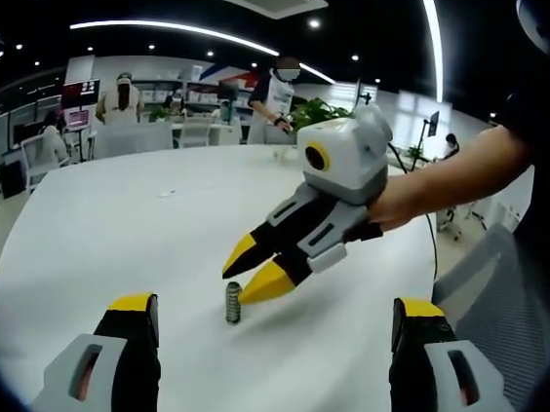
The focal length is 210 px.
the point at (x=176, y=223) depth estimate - 14.1 in.
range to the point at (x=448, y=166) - 6.9 in.
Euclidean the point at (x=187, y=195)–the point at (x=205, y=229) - 6.6 in.
